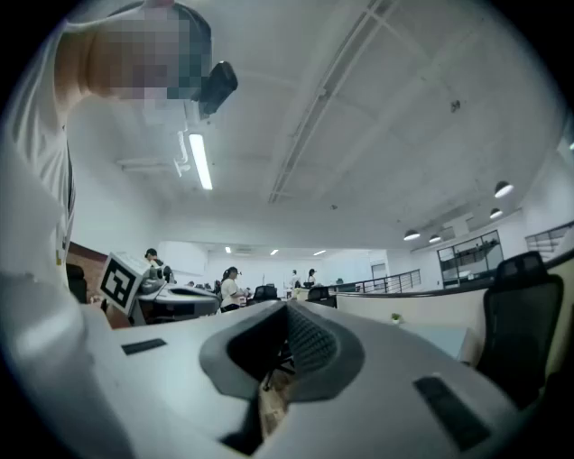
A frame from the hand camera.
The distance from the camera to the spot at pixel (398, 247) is 15.9 ft.
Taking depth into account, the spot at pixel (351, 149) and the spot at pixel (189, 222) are 13.6 ft apart.
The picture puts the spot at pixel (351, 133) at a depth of 6.9 ft.
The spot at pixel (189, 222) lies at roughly 10.2 ft from the camera.
